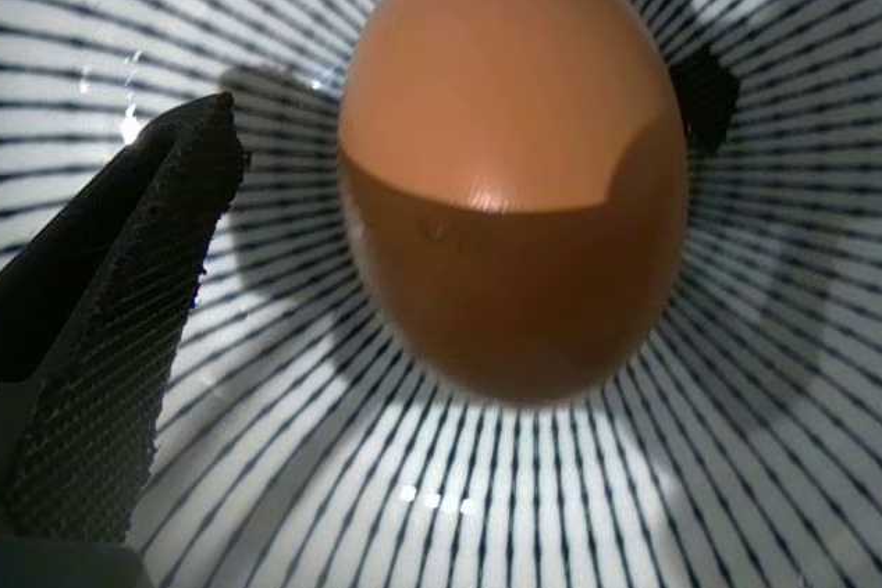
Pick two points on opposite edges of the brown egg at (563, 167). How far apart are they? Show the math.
Physical size: about 4.0 cm
Edges: (341, 167), (686, 167)
Size in pixels = 686 - 341 = 345 px
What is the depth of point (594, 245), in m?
0.10
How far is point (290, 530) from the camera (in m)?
0.14
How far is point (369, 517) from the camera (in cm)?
14.5
